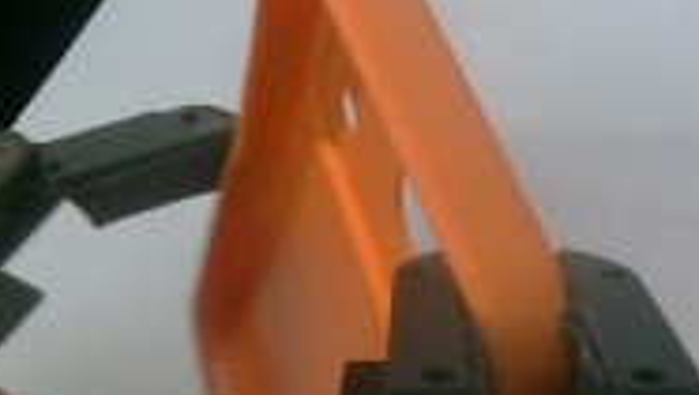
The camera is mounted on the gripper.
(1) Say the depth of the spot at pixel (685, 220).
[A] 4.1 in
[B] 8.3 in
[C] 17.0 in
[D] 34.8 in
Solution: [B] 8.3 in
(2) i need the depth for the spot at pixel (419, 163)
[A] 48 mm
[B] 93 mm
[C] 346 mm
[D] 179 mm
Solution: [B] 93 mm
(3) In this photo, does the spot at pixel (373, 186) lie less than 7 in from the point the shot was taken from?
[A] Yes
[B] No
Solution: [A] Yes
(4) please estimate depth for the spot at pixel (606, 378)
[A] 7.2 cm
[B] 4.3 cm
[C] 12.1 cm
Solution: [A] 7.2 cm
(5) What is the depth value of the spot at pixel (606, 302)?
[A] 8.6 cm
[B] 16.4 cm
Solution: [A] 8.6 cm
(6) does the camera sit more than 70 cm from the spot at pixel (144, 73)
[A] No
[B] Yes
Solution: [A] No
